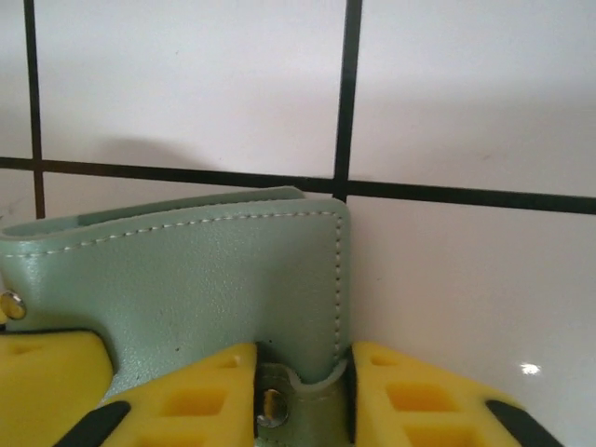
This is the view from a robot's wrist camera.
**Question:** Tell me the distance from the viewpoint to the spot at (401, 179).
**Answer:** From where the picture was taken, the spot at (401, 179) is about 9.3cm away.

**Question:** Tell me the distance between the camera and the spot at (241, 391).
**Answer:** The spot at (241, 391) is at a depth of 6.6cm.

**Question:** Depth check: which is nearer the camera, the spot at (91, 102) or the spot at (517, 69)?
**Answer:** The spot at (91, 102) and the spot at (517, 69) differ in depth, and the closer of them is the spot at (517, 69).

**Question:** Tell me how far into the scene the spot at (572, 92) sits, measured from the camera.
**Answer:** From the viewpoint of this photo, the spot at (572, 92) is 8.1cm away.

**Question:** how far apart the spot at (517, 69) and the spot at (401, 179)
**Answer:** The distance of the spot at (517, 69) from the spot at (401, 179) is about 3.5cm.

**Question:** What's the length of the vector from the spot at (241, 391) to the spot at (192, 279)?
**Answer:** The distance separating the spot at (241, 391) and the spot at (192, 279) is roughly 3.1cm.

**Question:** Depth to the spot at (399, 374), please.
**Answer:** The spot at (399, 374) has a depth from the camera of 7.1cm.

